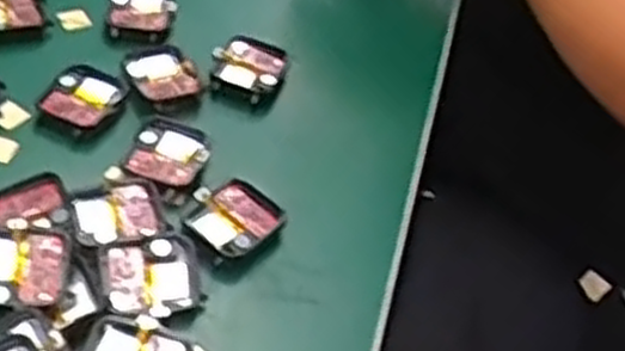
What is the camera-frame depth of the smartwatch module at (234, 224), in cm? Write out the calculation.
Edges: (206, 193), (266, 244)
Real size across the line of sight ≈ 3.6 cm
Size in the image = √((266 - 206)² + (244 - 193)²) = 79 px
Focal length ≈ 930 px
Distance from the camera = focal length × real size / size in the image = 930 × 3.6 / 79 = 42.4 cm
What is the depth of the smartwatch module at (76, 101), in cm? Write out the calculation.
Edges: (51, 83), (116, 117)
Real size across the line of sight ≈ 3.8 cm
Size in the image = √((116 - 51)² + (117 - 83)²) = 73 px
Distance from the camera = focal length × real size / size in the image = 930 × 3.8 / 73 = 48.4 cm
